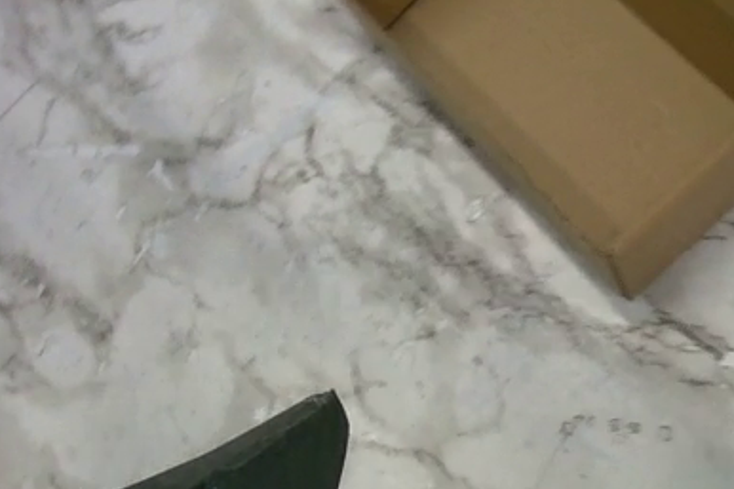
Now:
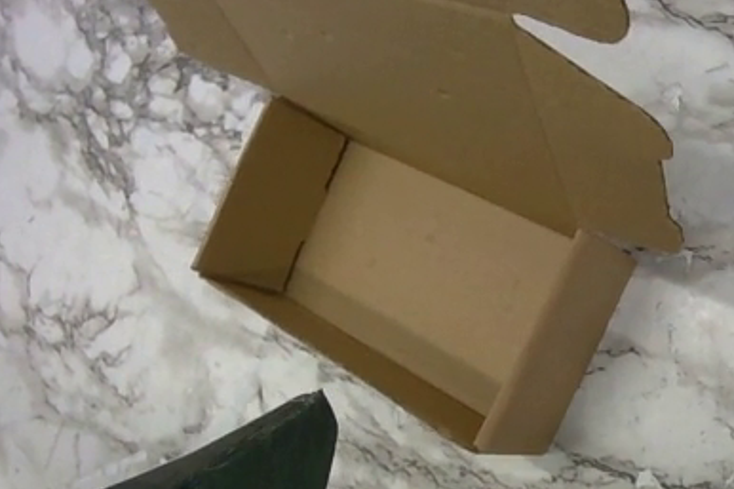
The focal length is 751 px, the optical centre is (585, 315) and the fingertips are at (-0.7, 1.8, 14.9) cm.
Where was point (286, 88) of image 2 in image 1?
out of view
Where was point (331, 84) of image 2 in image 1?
out of view
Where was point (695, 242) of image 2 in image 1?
out of view
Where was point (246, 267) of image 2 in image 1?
out of view
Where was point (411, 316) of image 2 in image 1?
[524, 115]
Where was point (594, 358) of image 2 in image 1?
[716, 225]
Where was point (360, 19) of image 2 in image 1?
out of view
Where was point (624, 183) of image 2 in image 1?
out of view
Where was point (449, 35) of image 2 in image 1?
out of view
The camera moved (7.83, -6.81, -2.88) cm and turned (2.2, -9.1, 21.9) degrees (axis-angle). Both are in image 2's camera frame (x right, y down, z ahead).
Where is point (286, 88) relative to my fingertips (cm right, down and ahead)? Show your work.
Same point in image 1: out of view, so can't triangulate
Depth by eye ~ 32.9 cm
Right of the camera = (x - centre x) * depth / focal length = (286 - 585) * 32.9 / 751 = -13.1 cm
Down from the camera = (y - centre y) * depth / focal length = (88 - 315) * 32.9 / 751 = -9.9 cm
Offset = (right, down, depth) - fingertips = (-13.1, -9.9, 32.9) - (-0.7, 1.8, 14.9) = (-12.4, -11.7, 18.0) cm
Between the fingers? no
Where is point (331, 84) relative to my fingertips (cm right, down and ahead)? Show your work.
Same point in image 1: out of view, so can't triangulate
Depth by eye ~ 29.6 cm
Right of the camera = (x - centre x) * depth / focal length = (331 - 585) * 29.6 / 751 = -10.0 cm
Down from the camera = (y - centre y) * depth / focal length = (84 - 315) * 29.6 / 751 = -9.1 cm
Offset = (right, down, depth) - fingertips = (-10.0, -9.1, 29.6) - (-0.7, 1.8, 14.9) = (-9.3, -10.9, 14.7) cm
Between the fingers? no
